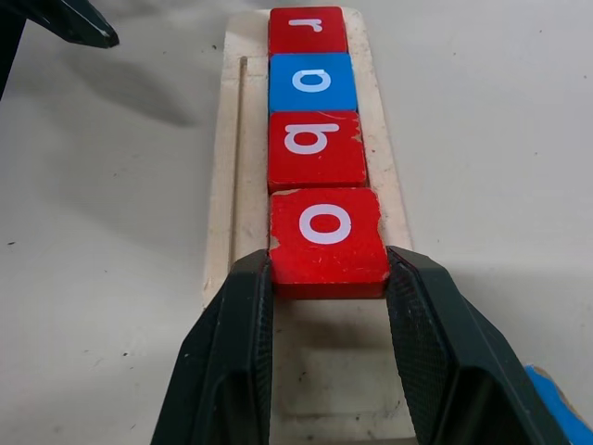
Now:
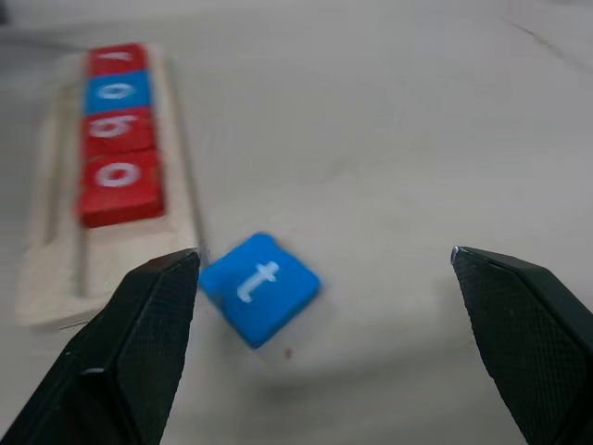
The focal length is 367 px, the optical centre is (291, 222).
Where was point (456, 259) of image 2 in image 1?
on the gripper
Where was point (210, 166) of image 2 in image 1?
[439, 225]
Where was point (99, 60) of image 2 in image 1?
[289, 29]
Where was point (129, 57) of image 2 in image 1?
[325, 30]
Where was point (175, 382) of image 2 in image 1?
on the gripper
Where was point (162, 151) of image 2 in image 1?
[373, 188]
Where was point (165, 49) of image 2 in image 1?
[363, 20]
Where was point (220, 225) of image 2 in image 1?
hidden
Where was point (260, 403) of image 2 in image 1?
out of view
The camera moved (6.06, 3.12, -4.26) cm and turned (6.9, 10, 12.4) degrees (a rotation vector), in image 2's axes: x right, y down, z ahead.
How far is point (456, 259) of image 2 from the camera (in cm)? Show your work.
Match in image 1: it moves with the camera, so can't triangulate
Depth ≈ 9.9 cm
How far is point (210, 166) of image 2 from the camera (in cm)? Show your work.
Match in image 1: (439, 225)
Lens distortion: small
With the camera's turn undone = (439, 225) rotated by (-6.9, -10, -12.4) degrees = (372, 244)
Disparity in x = 372 - 210 = 162 px
Pixels from centre = 372 - 291 = 81 px
Depth = (focal length × move right - pixels from centre × move ahead) / disparity = (367 × 6.06 - 81 × (-4.26)) / 162 = (2224.02 - (-345.06)) / 162 = 2569.08 / 162 = 15.9 cm
